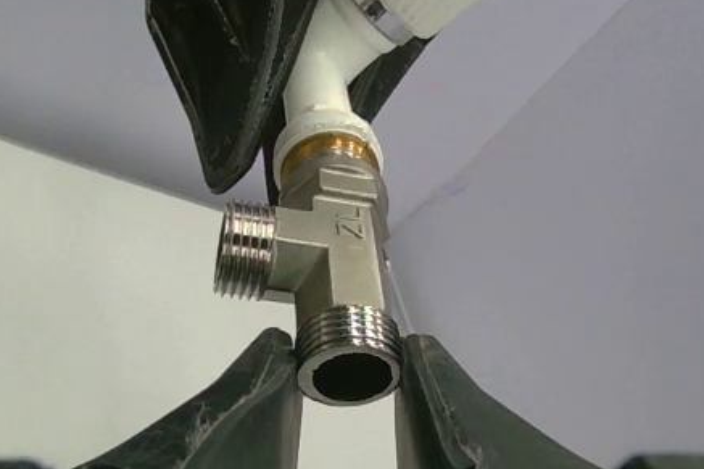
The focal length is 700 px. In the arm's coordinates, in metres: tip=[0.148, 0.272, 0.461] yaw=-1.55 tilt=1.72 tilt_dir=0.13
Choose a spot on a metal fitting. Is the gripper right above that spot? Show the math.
Metal fitting: pixel (302, 250)
Spot straight below the gripper: (348, 344)
Error right in the picture ≈ -0.018 m
Error up in the picture ≈ 0.011 m
Picture right, in the arm's axes = (cos(yaw), sin(yaw)) = (cos(-1.55), sin(-1.55)) = (0.021, -1.000)
Picture up, in the arm's axes = (-sin(yaw), cos(yaw)) = (1.000, 0.021)
Move = error right * picture right + error up * picture up = -0.018 * (0.021, -1.000) + 0.011 * (1.000, 0.021) = (0.011, 0.018) m
New position = tip + move = (0.148, 0.272) + (0.011, 0.018) = (0.159, 0.290) m
Length of the move = sqrt(0.011^2 + 0.018^2) = 0.021 m
Lined up (within 0.02 m)? 0.021 >= 0.02, so no
